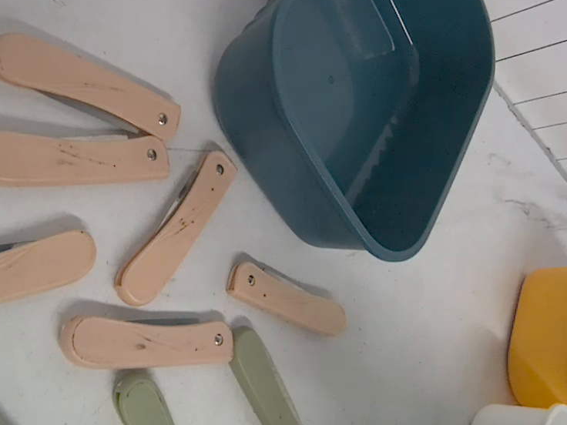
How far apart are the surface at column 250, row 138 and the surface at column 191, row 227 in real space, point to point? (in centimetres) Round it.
6

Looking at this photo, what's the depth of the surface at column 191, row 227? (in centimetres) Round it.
28

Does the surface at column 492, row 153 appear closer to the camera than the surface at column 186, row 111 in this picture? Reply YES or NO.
NO

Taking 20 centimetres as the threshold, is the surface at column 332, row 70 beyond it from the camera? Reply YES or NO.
YES

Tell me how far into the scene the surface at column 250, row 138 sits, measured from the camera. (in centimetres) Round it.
29

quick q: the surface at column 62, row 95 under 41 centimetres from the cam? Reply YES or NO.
YES

